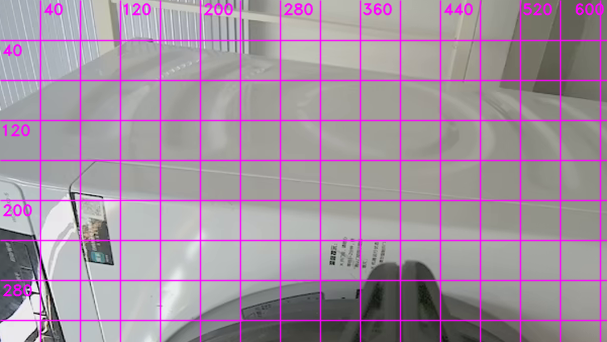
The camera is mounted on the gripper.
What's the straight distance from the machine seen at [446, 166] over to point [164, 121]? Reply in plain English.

Approximately 30.4 cm.

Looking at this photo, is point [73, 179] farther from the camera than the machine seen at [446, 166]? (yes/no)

no

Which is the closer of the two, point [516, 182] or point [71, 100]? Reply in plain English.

Point [516, 182] is in front.

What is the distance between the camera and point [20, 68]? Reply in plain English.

Approximately 155.0 cm.

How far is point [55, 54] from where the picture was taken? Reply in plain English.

About 151.9 cm from the camera.

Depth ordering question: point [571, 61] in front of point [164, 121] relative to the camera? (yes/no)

no

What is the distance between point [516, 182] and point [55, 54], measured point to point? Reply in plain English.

They're about 140.1 cm apart.

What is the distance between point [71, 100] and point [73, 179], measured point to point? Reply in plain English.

It's about 18.7 cm.

